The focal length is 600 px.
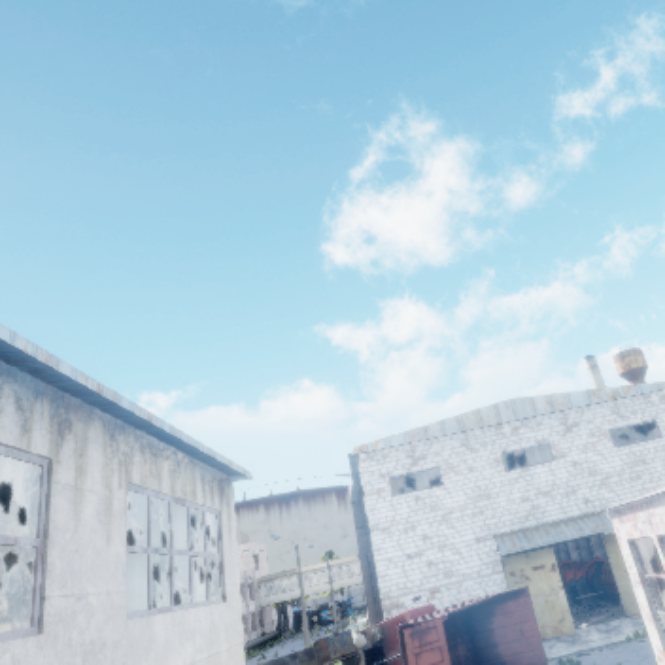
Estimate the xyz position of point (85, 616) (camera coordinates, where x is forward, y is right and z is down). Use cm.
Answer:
(938, -325, 384)

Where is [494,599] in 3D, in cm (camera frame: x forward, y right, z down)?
(2542, 688, 1086)

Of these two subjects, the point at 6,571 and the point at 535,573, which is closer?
the point at 6,571

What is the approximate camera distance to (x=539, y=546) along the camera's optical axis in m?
30.7

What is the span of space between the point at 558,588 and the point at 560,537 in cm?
233

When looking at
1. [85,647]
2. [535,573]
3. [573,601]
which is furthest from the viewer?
[573,601]

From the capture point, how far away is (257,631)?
8461 centimetres

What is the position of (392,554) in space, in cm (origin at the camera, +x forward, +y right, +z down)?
(3316, 351, 1153)

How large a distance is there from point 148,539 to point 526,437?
2651 cm

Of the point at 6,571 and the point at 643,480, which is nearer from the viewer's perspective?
the point at 6,571

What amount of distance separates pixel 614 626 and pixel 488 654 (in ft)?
30.5

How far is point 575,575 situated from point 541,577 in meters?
17.6

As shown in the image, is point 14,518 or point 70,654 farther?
point 14,518

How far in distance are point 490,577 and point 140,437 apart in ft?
83.8

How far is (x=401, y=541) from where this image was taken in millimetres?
33284

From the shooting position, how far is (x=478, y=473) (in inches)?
1333

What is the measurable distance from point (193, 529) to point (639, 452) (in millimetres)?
26072

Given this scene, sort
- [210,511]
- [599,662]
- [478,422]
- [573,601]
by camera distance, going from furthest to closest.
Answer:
[573,601] → [478,422] → [599,662] → [210,511]

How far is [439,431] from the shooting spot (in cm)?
3465

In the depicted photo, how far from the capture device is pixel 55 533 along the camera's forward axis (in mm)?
8923

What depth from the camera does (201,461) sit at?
51.0 ft

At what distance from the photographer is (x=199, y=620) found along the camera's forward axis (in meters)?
13.8

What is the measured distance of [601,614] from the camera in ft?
110
